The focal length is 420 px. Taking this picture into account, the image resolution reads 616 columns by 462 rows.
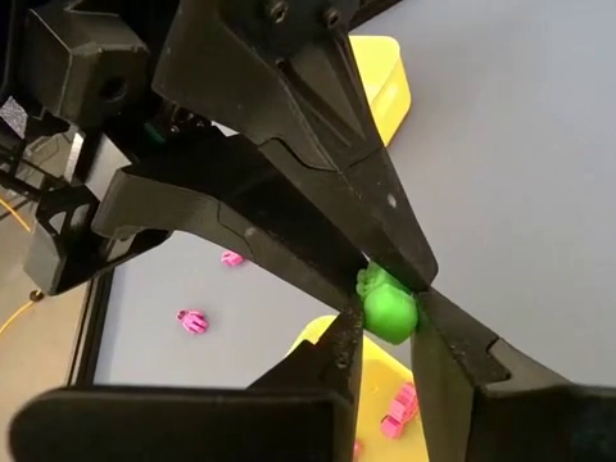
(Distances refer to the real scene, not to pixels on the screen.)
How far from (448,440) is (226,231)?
0.074 metres

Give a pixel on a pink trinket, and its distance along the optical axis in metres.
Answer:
(191,320), 0.382 metres

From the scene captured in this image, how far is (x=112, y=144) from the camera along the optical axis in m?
0.112

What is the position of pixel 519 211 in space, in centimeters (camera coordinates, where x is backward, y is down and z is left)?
(-27.8, -1.4, -14.6)

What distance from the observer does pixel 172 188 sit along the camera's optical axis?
108 mm

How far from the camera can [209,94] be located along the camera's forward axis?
0.288 ft

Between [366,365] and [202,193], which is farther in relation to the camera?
[366,365]

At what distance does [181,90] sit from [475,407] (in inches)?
3.09

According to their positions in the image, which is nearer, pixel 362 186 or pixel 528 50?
pixel 362 186

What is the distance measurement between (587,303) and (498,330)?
52mm

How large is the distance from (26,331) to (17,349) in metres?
0.089

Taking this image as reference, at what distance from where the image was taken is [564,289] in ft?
0.786

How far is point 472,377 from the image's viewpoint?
0.059 meters

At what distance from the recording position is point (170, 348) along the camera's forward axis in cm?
39.7

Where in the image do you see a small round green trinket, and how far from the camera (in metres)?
(388, 309), 0.093 metres

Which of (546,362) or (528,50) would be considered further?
(528,50)

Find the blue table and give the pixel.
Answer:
[584, 167]

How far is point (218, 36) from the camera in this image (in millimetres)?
79

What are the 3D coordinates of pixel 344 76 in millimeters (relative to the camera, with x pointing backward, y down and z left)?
(-107, -40, -10)

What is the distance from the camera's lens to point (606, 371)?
0.688 ft
